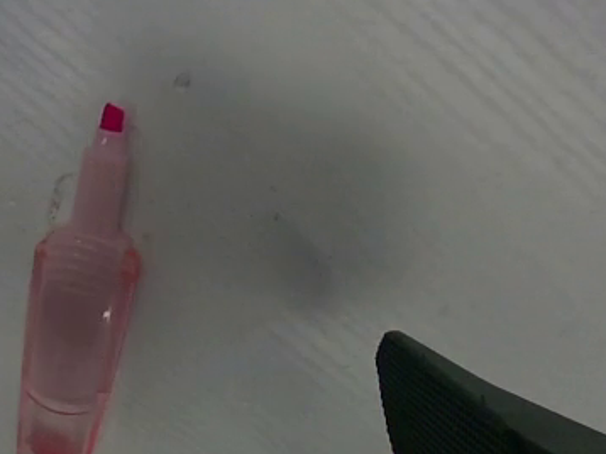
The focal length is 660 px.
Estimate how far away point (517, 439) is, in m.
0.09
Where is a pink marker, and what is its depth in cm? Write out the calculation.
Position in the image: (70, 354)
Edge pixels: (29, 292), (129, 315)
Span in the image = √((129 - 29)² + (315 - 292)²) = 103 px
Physical span ≈ 2.8 cm
Depth = focal length · physical span / span in the image = 660 · 2.8 / 103 = 17.9 cm
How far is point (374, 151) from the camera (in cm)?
16.1
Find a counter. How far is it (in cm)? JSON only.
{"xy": [468, 66], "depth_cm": 15.2}
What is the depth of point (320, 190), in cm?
16.5
